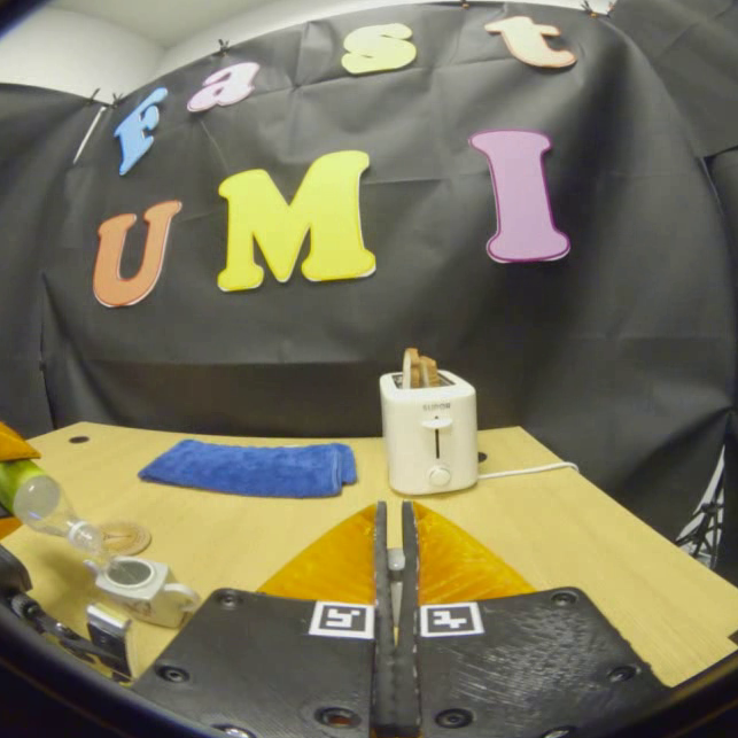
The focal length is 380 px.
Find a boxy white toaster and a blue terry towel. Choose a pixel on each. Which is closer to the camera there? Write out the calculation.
Boxy white toaster: at (427, 414), depth ~ 49.1 cm
Blue terry towel: at (254, 472), depth ~ 57.8 cm
Compare the depths: 49.1 < 57.8
Closer to the camera: boxy white toaster
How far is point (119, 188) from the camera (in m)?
0.80
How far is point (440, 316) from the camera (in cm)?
71.2
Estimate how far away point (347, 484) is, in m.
0.56
